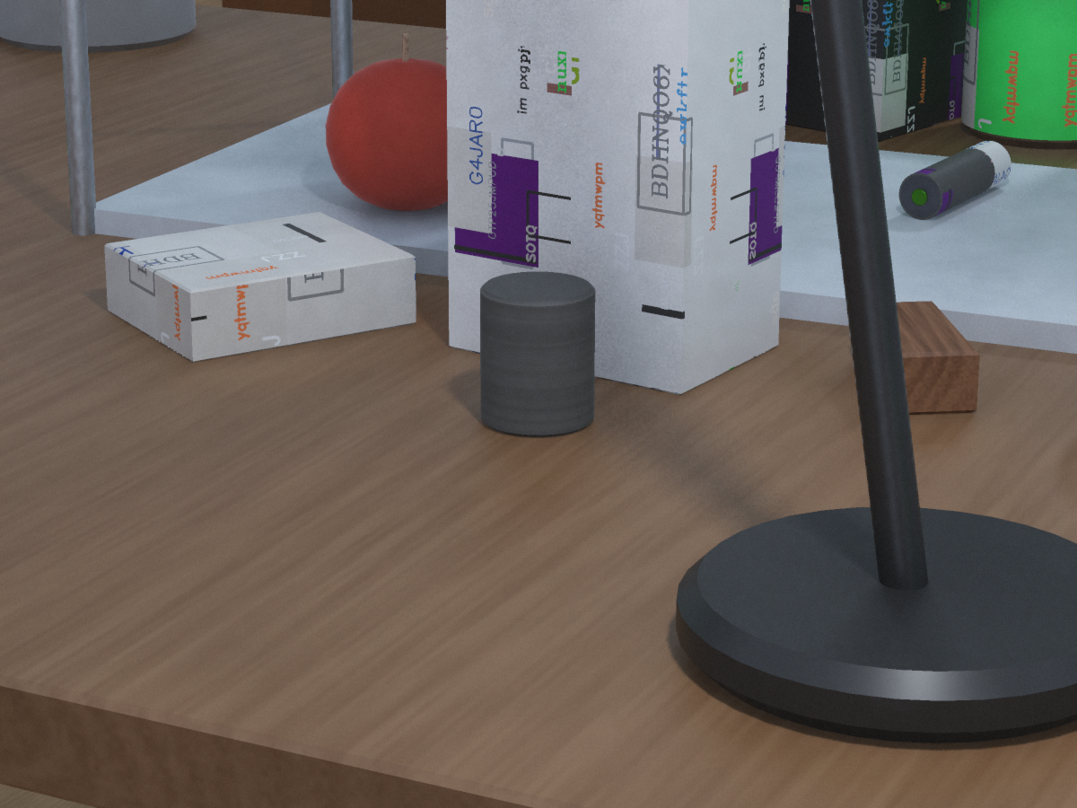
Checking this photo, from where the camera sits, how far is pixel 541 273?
83.8cm

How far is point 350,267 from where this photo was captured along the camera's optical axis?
914 millimetres

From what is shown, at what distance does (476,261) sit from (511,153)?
0.041 m

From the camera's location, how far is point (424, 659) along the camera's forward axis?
26.24 inches

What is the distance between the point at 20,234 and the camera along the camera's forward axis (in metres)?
1.046

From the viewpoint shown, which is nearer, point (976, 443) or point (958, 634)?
point (958, 634)

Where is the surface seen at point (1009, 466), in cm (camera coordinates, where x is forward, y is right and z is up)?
(80.0, 13.9, -1.8)

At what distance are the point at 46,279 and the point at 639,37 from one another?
269mm

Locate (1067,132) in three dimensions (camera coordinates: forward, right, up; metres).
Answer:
(1.179, 0.231, 0.118)

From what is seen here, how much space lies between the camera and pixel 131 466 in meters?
0.798

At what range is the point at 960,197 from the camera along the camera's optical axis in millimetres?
1040

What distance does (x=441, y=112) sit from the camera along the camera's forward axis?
101.3cm

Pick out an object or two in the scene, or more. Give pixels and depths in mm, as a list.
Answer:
- battery (954, 180): 1034 mm
- cylinder (537, 354): 813 mm

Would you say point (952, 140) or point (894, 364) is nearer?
point (894, 364)

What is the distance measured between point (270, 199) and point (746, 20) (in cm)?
27.2

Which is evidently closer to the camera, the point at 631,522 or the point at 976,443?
the point at 631,522

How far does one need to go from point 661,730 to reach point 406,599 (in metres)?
0.100

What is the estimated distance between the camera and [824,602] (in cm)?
65.5
